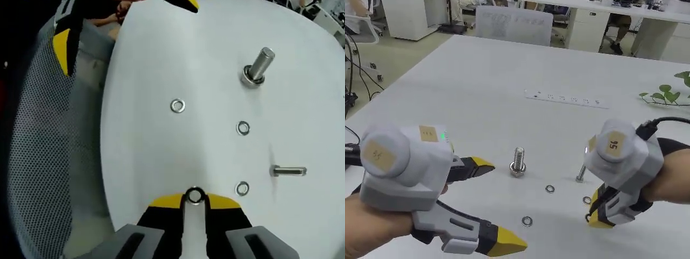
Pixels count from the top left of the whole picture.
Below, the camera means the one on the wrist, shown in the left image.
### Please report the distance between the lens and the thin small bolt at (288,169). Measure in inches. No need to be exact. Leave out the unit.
4

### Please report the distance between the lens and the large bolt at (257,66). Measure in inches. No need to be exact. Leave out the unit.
5

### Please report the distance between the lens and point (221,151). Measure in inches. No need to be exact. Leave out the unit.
6

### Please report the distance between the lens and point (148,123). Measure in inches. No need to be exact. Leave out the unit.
7

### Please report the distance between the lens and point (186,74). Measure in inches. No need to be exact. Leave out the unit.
7

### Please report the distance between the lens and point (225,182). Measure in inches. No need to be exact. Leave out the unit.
6

